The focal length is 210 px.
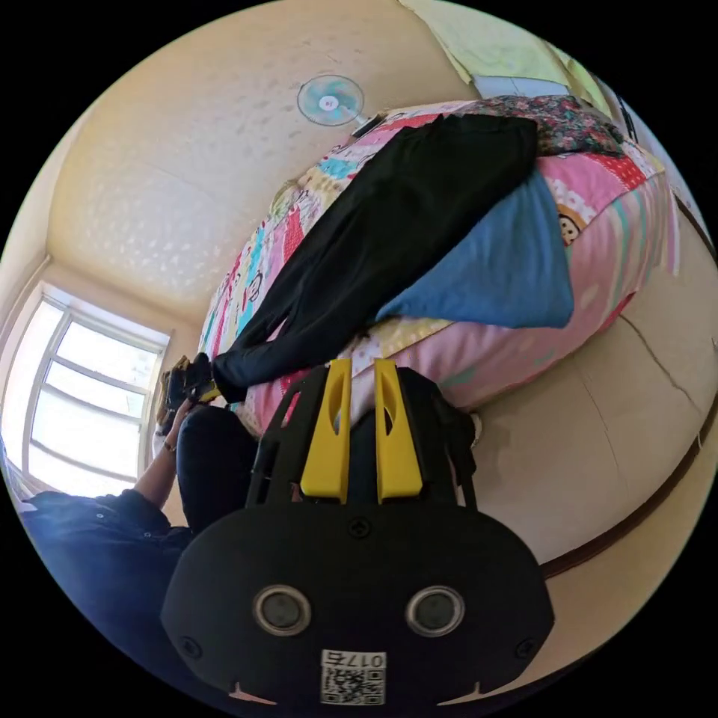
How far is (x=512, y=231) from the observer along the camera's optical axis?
0.145 metres

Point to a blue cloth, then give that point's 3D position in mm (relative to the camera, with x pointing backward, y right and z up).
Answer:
[501,277], at (-152, 129, 79)

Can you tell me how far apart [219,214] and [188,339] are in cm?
120.1

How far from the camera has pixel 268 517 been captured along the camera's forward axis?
0.149 ft

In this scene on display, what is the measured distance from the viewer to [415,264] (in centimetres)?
21.4

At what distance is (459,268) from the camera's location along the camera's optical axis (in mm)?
174

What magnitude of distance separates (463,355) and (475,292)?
0.075m

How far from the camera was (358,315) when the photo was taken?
0.818 feet

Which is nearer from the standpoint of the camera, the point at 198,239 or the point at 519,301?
the point at 519,301

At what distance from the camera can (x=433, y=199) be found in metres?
0.222

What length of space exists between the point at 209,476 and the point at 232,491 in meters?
0.050

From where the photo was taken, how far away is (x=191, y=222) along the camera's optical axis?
1047 millimetres

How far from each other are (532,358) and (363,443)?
0.285 metres

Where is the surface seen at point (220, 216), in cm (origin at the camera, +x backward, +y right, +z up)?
(-110.6, -99.5, 108.6)

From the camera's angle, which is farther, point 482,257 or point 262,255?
point 262,255

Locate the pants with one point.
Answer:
[389,231]

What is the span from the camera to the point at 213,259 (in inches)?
54.00

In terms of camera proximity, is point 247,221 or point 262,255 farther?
point 247,221

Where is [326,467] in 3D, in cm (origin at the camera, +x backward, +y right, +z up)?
(-6.5, -1.0, -3.4)

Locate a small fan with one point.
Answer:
[329, 98]
